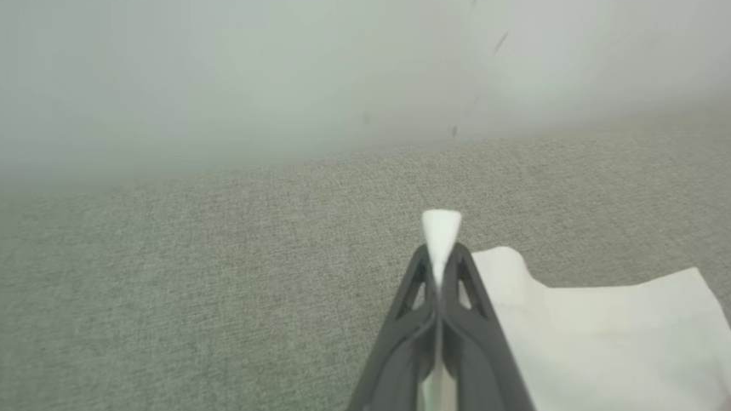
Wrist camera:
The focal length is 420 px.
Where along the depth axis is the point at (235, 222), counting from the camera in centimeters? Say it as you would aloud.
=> Twenty centimetres.
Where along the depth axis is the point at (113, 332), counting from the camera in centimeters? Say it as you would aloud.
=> Fifteen centimetres.
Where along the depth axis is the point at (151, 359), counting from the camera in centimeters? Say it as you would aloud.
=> Fifteen centimetres.
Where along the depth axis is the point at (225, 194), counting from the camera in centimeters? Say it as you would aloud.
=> Twenty-two centimetres.
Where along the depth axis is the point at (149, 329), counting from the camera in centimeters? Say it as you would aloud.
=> Fifteen centimetres.
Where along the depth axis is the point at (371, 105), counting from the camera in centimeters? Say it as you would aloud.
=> Thirty-seven centimetres.
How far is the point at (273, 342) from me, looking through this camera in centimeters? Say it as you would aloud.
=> Fifteen centimetres.
